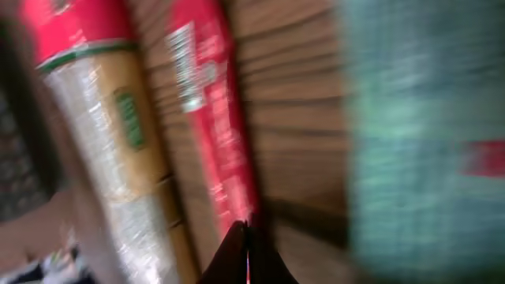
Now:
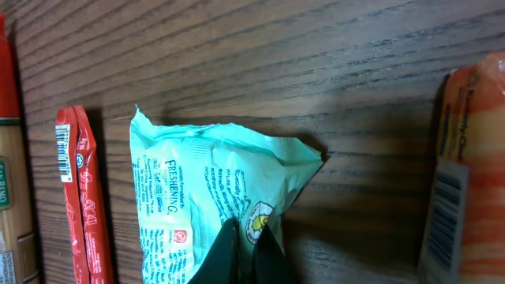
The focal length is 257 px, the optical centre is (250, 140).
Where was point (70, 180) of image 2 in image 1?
[198, 105]
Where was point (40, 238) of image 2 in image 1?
[177, 183]
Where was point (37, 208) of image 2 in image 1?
[168, 151]
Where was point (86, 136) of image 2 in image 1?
[214, 32]
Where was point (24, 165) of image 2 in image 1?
[146, 101]
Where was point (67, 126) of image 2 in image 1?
[188, 25]
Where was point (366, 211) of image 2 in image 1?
out of view
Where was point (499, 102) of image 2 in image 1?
out of view
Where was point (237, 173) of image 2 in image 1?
out of view
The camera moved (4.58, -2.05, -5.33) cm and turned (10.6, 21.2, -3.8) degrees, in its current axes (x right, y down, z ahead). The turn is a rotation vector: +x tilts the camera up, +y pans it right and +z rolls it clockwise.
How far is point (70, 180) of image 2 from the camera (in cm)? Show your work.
Same point in image 1: (198, 105)
Lens distortion: small
Corrected for the turn = (198, 105) rotated by (-10.6, -21.2, 3.8) degrees = (88, 144)
Shift in y = 144 - 180 = -36 px
Pixels from centre = 144 - 140 = 4 px
Depth = (focal length × move down - pixels from centre × move ahead) / shift = (257 × (-2.05) - 4 × (-5.33)) / (-36) = (-526.85 - (-21.32)) / (-36) = -505.53 / (-36) = 14.0 cm
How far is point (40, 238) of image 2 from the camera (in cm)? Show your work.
Same point in image 1: (177, 183)
Lens distortion: small
Corrected for the turn = (177, 183) rotated by (-10.6, -21.2, 3.8) degrees = (42, 240)
Shift in x = 42 - 40 = 2 px, too small to triangulate
Depth by eye ≈ 17.5 cm
